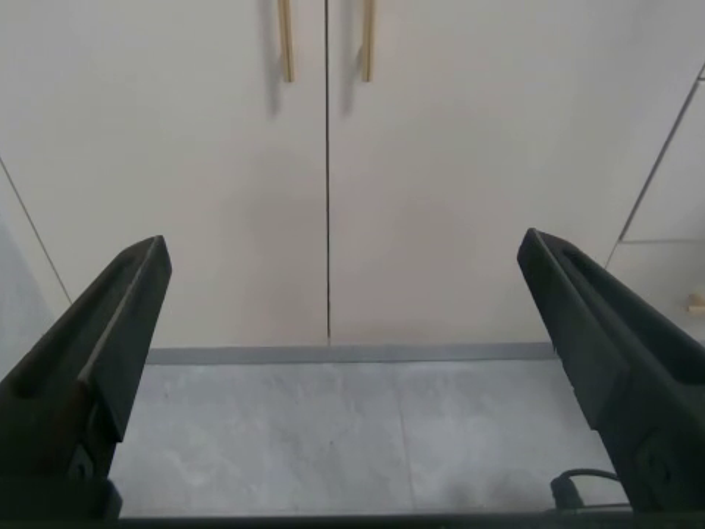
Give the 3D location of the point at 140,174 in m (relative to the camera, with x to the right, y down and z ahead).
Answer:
(-0.263, -0.112, 0.564)

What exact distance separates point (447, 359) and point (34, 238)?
0.722 meters

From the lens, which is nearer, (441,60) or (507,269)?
(441,60)

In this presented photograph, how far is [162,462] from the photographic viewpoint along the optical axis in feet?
2.448

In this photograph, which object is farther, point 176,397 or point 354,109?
point 176,397

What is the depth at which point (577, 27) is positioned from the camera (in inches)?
19.93

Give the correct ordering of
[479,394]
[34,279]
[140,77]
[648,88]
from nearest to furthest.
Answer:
[140,77]
[648,88]
[34,279]
[479,394]

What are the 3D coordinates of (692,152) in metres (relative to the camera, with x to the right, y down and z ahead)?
(0.423, -0.140, 0.621)

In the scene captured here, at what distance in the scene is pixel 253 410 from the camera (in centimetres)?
82.6

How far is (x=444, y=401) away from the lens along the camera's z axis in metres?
0.861

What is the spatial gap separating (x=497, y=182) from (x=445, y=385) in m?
0.422

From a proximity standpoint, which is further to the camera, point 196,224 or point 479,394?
point 479,394

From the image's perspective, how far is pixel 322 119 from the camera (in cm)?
54.4

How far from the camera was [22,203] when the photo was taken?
572 millimetres

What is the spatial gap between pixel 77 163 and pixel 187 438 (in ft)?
1.589

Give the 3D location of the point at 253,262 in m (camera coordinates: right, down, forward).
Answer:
(-0.144, -0.003, 0.671)

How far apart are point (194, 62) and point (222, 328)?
0.419m

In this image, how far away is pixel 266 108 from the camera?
0.528 m

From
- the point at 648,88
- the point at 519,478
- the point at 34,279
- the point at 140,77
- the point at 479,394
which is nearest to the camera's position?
the point at 140,77

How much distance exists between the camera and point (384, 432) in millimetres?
807

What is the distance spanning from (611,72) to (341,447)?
25.40 inches

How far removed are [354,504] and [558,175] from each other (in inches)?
21.77

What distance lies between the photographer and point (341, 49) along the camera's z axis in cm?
49.5
